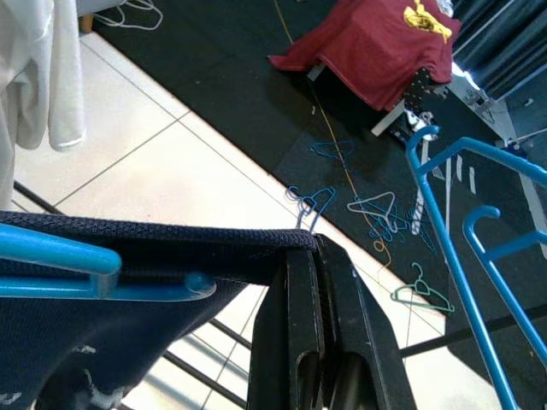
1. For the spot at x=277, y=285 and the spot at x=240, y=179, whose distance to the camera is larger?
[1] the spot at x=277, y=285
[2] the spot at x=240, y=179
2
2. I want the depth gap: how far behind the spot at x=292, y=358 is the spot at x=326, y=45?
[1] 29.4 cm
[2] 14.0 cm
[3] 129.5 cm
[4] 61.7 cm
3
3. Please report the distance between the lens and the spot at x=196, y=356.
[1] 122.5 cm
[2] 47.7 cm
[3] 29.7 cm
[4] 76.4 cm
4
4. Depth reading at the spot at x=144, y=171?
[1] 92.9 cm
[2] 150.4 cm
1
